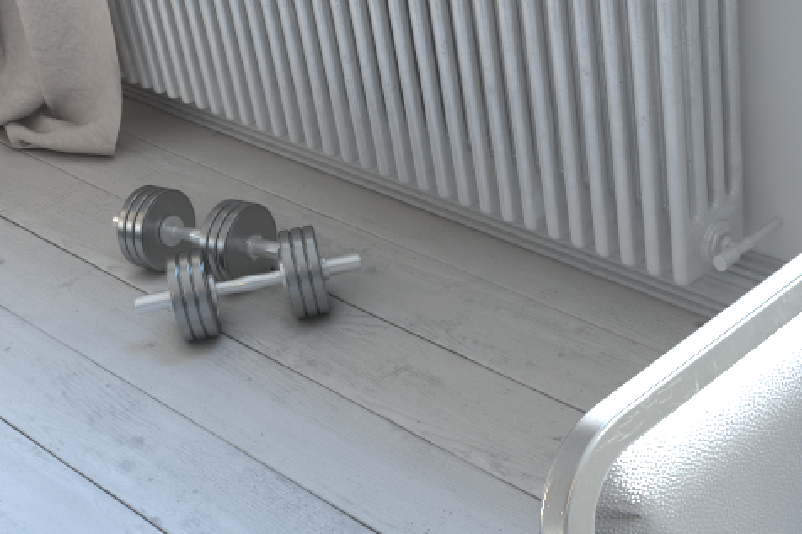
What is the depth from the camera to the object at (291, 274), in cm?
214.0
